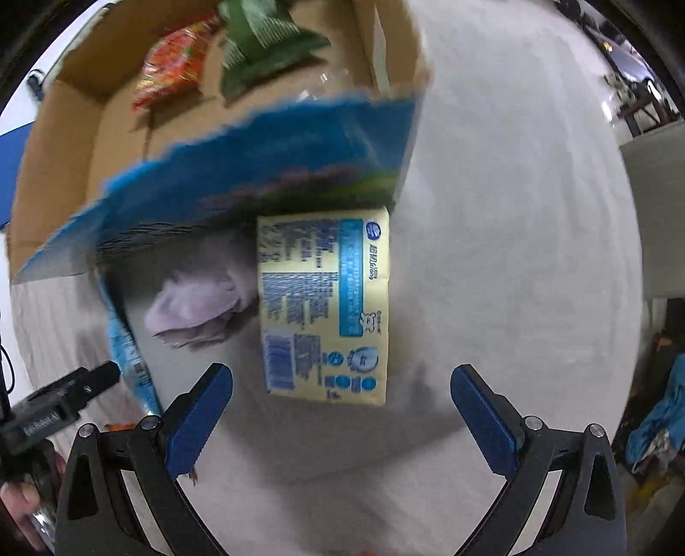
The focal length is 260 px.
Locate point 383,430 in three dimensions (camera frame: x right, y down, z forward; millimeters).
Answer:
(28, 97, 161)

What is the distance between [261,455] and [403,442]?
11.3cm

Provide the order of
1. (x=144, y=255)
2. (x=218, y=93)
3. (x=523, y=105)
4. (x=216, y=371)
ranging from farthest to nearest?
(x=144, y=255), (x=218, y=93), (x=523, y=105), (x=216, y=371)

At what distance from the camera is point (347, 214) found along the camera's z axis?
0.387 ft

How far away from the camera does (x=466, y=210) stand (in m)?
0.142

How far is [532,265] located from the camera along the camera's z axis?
0.454ft

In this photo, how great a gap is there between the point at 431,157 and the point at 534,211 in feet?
0.256

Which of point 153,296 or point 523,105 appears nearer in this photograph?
point 523,105

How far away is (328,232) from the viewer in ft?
0.394

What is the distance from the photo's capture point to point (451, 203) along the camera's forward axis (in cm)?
14.3

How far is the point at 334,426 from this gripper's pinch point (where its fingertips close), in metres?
0.069

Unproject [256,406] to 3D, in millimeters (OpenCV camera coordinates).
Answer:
(-63, 87, 174)

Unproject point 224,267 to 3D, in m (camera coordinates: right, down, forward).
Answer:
(-0.067, -0.013, 0.141)

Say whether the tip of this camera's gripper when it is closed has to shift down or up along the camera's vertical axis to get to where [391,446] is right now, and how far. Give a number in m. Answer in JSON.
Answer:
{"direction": "down", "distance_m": 0.076}

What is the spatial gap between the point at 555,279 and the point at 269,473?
0.868ft

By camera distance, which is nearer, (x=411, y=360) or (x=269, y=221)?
(x=269, y=221)

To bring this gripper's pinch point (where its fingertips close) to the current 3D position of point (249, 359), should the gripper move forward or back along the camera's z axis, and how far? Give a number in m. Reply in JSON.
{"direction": "forward", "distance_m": 0.042}

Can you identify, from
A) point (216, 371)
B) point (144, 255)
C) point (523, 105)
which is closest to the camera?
point (216, 371)

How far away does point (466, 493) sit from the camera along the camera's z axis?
15.6 centimetres

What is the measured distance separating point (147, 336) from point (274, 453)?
14.8cm

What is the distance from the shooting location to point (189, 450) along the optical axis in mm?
61

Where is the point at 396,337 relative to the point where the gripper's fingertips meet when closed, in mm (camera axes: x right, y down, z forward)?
(32, -7, 26)

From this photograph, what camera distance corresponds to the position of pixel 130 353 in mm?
179

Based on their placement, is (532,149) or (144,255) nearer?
(532,149)

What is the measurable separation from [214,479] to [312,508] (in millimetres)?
101

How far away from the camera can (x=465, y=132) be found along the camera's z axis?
0.136m
